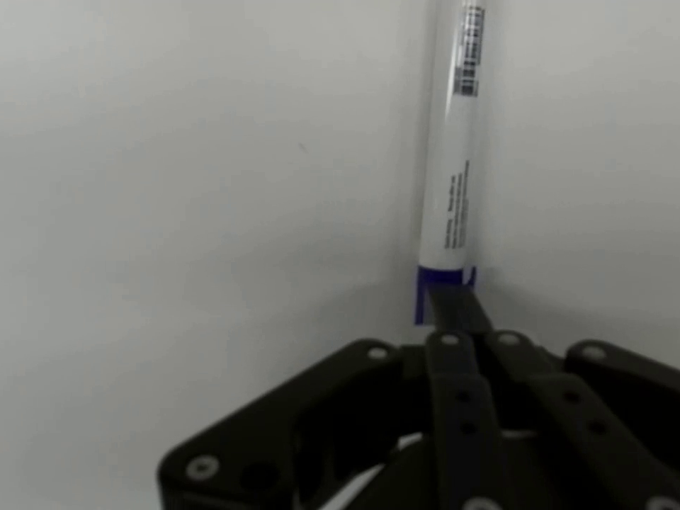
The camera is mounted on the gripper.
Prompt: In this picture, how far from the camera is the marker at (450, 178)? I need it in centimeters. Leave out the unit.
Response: 17.3

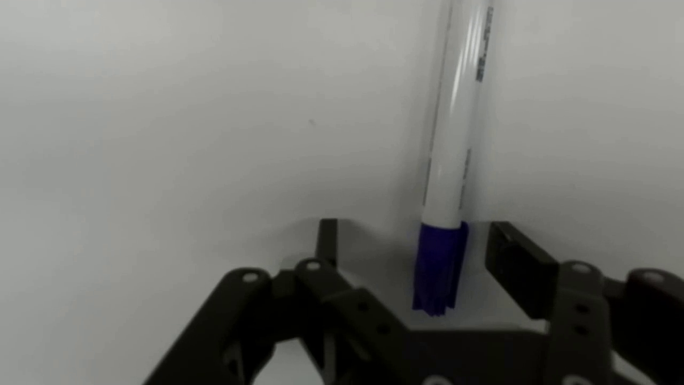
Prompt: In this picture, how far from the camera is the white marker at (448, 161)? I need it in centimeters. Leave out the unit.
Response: 15.7

